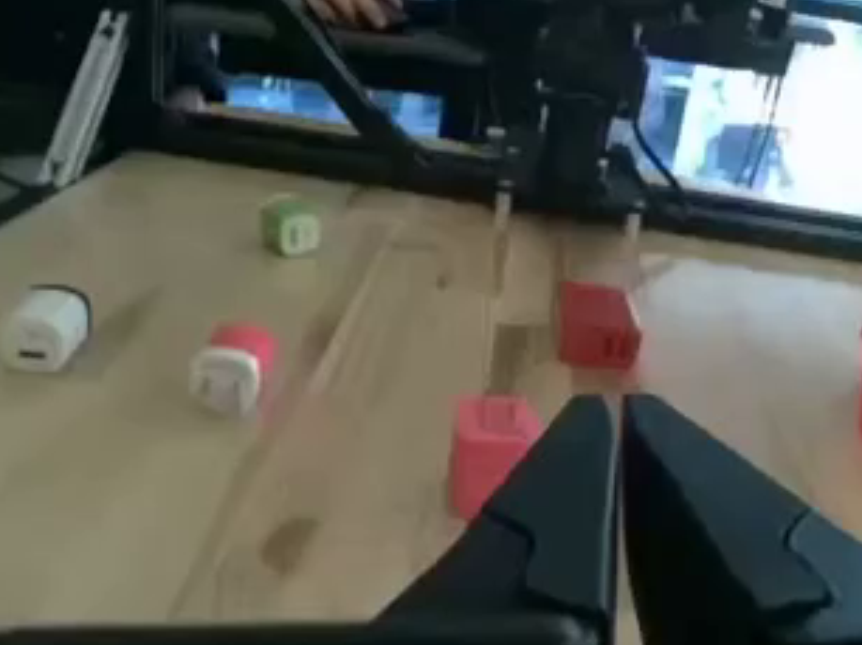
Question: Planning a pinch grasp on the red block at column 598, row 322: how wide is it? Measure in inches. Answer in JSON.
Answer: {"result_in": 1.7}

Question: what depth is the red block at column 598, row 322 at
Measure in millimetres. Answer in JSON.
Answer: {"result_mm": 514}

